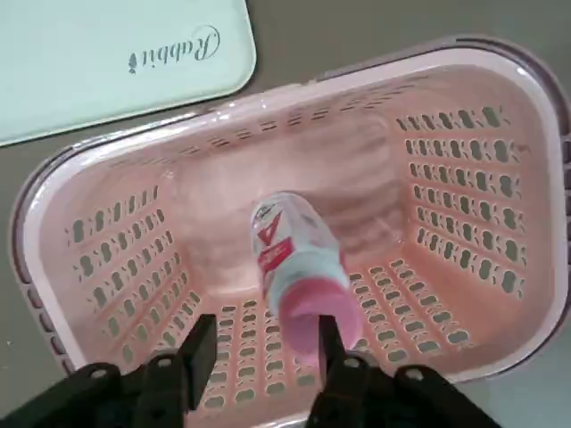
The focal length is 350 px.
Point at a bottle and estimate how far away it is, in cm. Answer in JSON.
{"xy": [304, 278], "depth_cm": 16.6}
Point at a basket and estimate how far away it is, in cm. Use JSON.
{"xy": [425, 152], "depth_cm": 29.4}
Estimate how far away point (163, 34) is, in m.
0.305
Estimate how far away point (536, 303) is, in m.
0.207
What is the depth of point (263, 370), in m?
0.261
